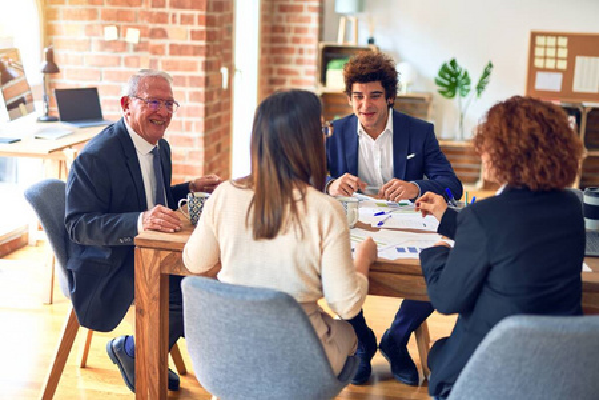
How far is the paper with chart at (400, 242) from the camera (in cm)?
238.1
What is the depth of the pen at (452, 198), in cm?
281.8
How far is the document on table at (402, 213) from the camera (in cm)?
269.1
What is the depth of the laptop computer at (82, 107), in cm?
436.7
